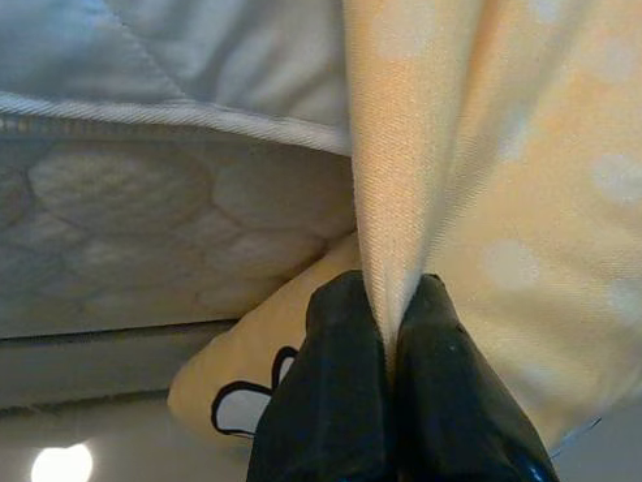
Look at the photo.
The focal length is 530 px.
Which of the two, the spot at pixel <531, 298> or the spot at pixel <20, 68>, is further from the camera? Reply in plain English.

Between the spot at pixel <531, 298> and the spot at pixel <20, 68>, the object deeper in the scene is the spot at pixel <20, 68>.

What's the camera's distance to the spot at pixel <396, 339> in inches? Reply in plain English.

The spot at pixel <396, 339> lies at roughly 3.1 inches from the camera.

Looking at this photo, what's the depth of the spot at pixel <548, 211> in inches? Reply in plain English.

From the lens, the spot at pixel <548, 211> is about 4.6 inches away.

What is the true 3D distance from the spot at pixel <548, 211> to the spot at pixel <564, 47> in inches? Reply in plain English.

Straight-line distance, the spot at pixel <548, 211> to the spot at pixel <564, 47>: 1.5 inches.

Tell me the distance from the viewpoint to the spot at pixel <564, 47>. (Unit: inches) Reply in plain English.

From the lens, the spot at pixel <564, 47> is about 4.7 inches away.

